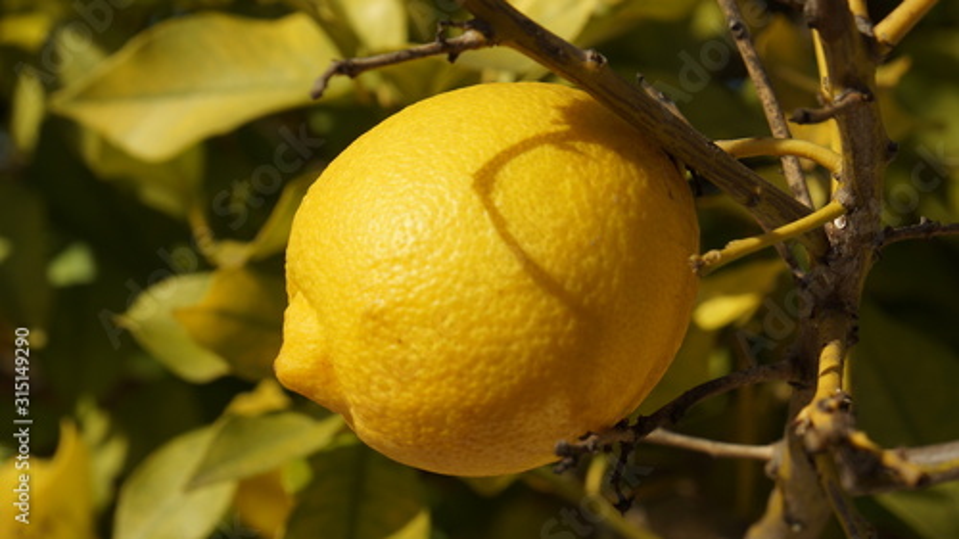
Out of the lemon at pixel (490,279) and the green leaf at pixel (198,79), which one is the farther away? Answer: the green leaf
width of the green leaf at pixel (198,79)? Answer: 0.03 metres
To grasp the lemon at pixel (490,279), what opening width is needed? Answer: 0.07 metres
